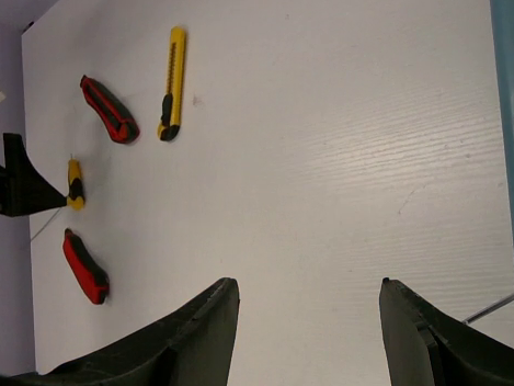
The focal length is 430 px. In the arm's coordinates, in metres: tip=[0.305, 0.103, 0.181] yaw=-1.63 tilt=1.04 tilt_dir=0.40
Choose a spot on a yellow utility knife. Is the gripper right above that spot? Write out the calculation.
Yellow utility knife: pixel (171, 117)
Where the gripper would land: (472, 261)
Error right in the image ≈ -0.324 m
Error up in the image ≈ 0.152 m
Image right, in the arm's axes = (cos(yaw), sin(yaw)) = (cos(-1.63), sin(-1.63)) = (-0.059, -0.998)
Image up, in the arm's axes = (-sin(yaw), cos(yaw)) = (0.998, -0.059)
Move = error right * image right + error up * image up = -0.324 * (-0.059, -0.998) + 0.152 * (0.998, -0.059) = (0.171, 0.314) m
New position = tip + move = (0.305, 0.103) + (0.171, 0.314) = (0.476, 0.417) m
Distance to move = sqrt(0.171^2 + 0.314^2) = 0.358 m
Lined up (within 0.02 m)? 0.358 >= 0.02, so no
